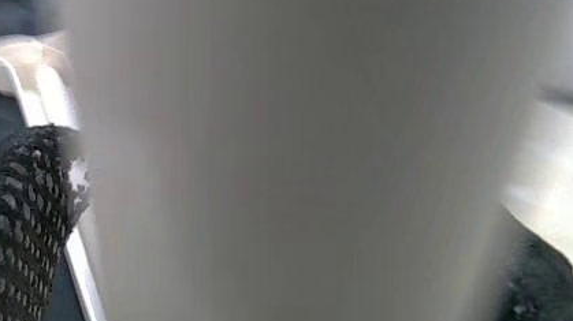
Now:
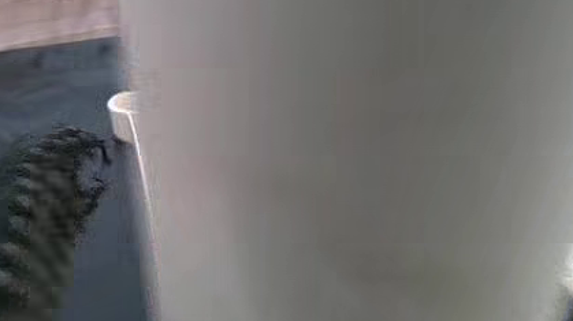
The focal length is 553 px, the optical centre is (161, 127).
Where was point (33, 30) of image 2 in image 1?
out of view
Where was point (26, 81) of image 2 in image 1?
out of view
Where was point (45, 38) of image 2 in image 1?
out of view
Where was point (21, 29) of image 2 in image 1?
out of view
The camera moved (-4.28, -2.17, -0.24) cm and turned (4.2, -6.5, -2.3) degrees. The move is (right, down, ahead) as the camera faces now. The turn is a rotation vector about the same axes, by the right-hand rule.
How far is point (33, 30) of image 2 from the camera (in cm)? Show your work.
Match in image 1: out of view, so can't triangulate
Estimated depth ≈ 129.0 cm
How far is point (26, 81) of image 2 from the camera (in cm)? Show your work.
Match in image 1: out of view, so can't triangulate
Estimated depth ≈ 73.5 cm
